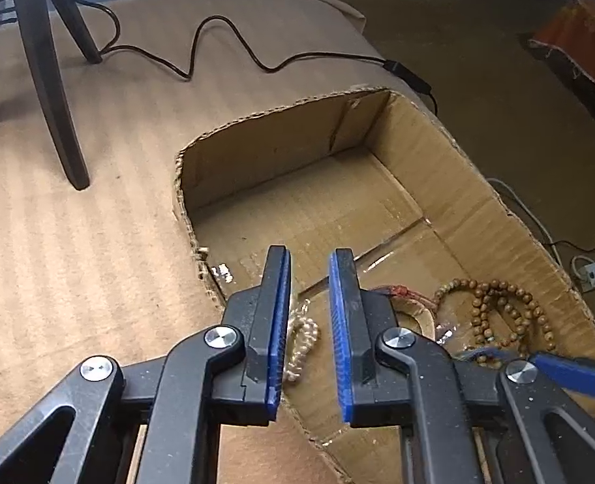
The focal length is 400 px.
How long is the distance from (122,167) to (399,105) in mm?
197

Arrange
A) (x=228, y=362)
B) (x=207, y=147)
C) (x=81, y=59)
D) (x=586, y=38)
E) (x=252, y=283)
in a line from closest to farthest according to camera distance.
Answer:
(x=228, y=362), (x=207, y=147), (x=252, y=283), (x=81, y=59), (x=586, y=38)

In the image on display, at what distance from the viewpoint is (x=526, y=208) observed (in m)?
0.794

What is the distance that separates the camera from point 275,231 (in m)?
0.250

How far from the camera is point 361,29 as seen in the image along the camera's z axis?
1.485 ft

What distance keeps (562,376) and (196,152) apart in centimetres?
21.9

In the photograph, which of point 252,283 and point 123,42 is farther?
point 123,42

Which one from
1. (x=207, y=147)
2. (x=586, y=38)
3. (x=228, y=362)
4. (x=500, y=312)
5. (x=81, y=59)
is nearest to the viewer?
(x=228, y=362)

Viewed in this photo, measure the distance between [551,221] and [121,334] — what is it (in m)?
0.902

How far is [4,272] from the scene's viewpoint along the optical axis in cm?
20.0

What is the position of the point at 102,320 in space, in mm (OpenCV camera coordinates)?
(-109, 49, 206)

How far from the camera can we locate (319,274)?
0.243 meters

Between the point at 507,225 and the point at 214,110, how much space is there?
231 millimetres

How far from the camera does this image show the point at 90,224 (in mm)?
231

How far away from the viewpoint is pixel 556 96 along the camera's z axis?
1096 millimetres

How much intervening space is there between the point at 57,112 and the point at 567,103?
1.447 meters

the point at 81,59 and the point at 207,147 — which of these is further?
the point at 81,59

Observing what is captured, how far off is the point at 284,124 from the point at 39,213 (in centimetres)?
17.1

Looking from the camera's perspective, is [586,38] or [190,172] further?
[586,38]

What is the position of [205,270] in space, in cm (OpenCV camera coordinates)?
(-3.9, 1.3, 16.8)

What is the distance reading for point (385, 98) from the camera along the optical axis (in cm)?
26.0

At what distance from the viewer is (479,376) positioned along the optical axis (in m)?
0.073

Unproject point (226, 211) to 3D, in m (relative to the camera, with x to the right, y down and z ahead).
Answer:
(-0.044, -0.018, 0.248)
